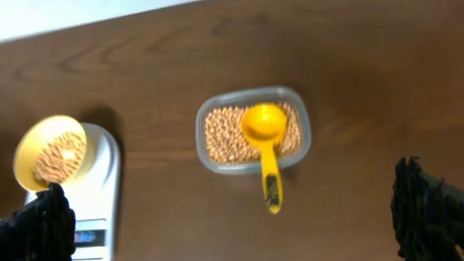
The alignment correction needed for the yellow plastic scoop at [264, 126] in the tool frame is 0.06 metres to the right and 0.17 metres down.
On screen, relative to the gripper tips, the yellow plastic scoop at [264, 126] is higher.
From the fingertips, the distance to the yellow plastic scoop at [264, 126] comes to 0.39 metres.
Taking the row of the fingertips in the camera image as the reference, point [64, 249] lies below it.
